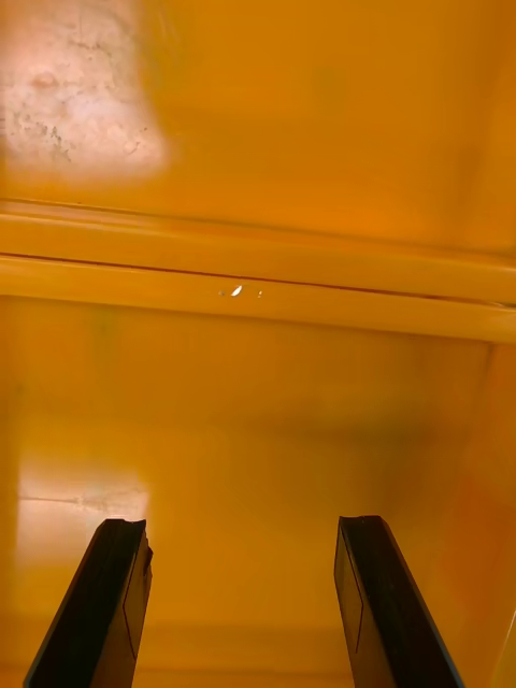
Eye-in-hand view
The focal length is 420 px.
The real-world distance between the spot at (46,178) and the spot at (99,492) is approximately 18.2 cm.
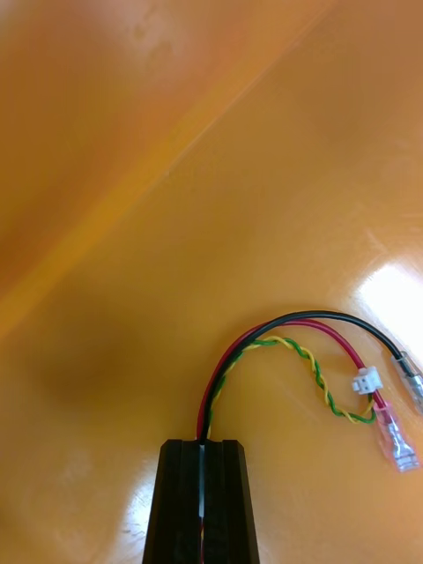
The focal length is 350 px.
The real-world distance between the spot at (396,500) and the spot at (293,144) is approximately 10.8 cm.
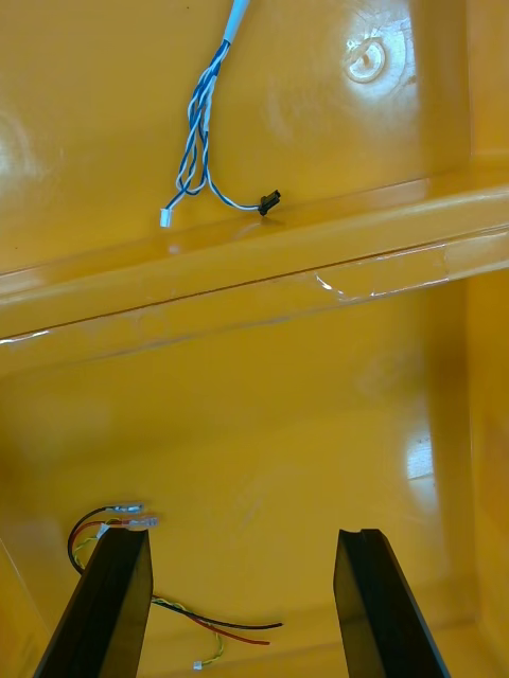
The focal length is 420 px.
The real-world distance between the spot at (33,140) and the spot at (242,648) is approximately 34.9 cm.
